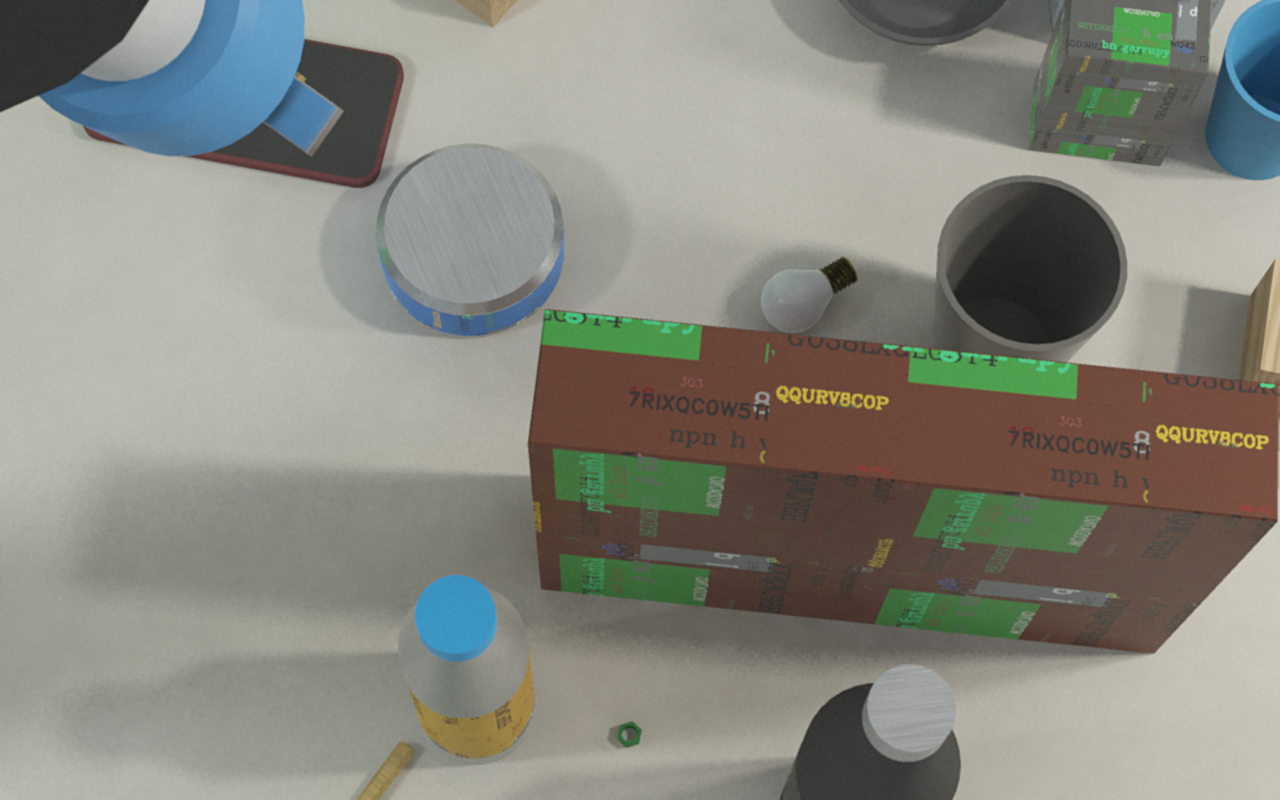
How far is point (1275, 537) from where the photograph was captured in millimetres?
1059

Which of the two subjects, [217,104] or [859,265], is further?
[859,265]

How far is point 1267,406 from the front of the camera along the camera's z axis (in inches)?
33.99

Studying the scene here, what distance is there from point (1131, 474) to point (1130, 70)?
9.99 inches

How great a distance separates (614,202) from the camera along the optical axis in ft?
3.641

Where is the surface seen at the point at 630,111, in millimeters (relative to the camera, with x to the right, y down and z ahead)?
(-5, -138, 1126)

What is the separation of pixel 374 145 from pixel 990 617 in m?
0.361

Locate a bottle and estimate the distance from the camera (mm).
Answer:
(468, 670), 894 mm

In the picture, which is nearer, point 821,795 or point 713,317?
point 821,795

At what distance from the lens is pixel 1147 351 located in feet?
3.571

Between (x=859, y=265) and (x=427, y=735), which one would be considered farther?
(x=859, y=265)

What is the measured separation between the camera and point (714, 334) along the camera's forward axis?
0.870 meters

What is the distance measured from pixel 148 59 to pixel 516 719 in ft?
1.294

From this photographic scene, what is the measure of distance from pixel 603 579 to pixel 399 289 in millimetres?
164

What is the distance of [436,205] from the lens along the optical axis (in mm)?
1070

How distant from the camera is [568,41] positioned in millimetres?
1138

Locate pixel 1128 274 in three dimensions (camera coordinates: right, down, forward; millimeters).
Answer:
(228, -59, 1101)

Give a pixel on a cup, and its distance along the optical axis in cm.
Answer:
(1026,270), 106.5 cm

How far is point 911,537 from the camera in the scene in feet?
2.998
